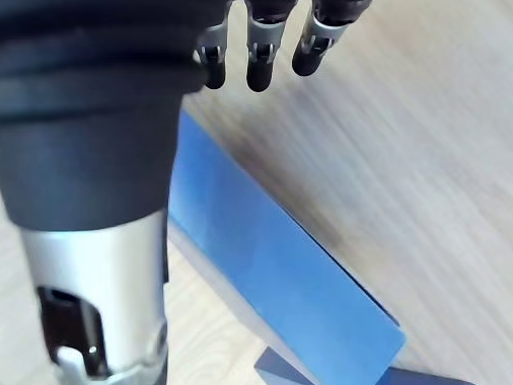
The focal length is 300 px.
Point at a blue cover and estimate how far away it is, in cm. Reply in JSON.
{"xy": [247, 219], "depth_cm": 13.5}
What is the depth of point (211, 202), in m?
0.137
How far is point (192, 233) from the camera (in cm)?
13.5
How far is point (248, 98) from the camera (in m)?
0.206
